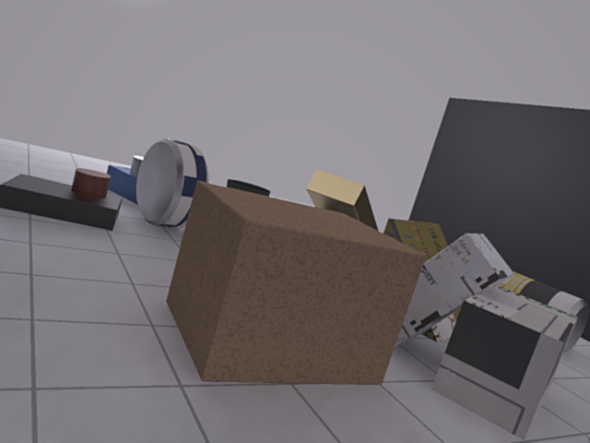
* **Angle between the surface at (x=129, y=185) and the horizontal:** 90 deg
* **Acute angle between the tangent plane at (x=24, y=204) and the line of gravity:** 0 deg
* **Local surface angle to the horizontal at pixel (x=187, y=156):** 39 deg
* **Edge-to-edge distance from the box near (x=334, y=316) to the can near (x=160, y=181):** 6 inches
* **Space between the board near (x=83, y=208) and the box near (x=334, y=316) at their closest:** 6 inches
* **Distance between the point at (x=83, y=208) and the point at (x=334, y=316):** 10 inches
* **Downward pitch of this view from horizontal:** 9 deg
